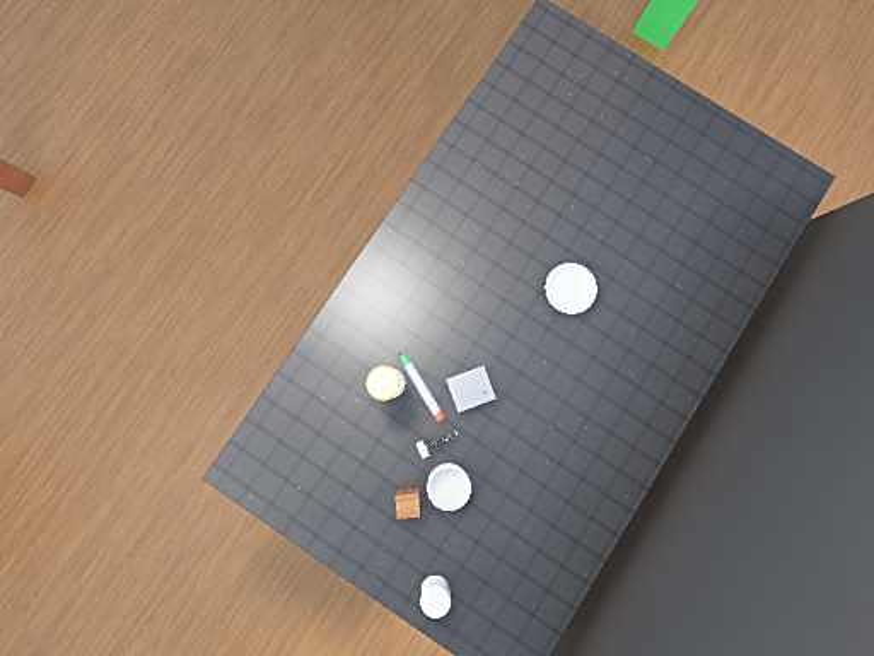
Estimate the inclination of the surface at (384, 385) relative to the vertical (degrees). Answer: 89 degrees
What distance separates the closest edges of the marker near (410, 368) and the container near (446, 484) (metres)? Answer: 0.075 metres
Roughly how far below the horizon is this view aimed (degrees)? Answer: 84 degrees
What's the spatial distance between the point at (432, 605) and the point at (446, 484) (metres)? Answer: 0.189 metres
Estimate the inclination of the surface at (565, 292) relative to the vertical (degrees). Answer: 89 degrees
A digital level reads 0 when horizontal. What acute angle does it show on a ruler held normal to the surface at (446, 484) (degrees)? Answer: 90 degrees
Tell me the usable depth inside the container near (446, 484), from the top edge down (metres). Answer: 0.029 metres
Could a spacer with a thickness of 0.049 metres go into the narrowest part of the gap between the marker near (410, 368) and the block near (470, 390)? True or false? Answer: false
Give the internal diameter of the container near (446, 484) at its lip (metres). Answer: 0.066 metres
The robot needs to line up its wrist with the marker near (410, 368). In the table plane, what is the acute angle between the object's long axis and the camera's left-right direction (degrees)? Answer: 58 degrees
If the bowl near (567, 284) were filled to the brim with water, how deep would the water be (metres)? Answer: 0.020 metres
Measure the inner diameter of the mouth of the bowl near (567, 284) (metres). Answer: 0.089 metres
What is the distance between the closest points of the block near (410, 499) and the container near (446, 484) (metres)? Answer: 0.016 metres
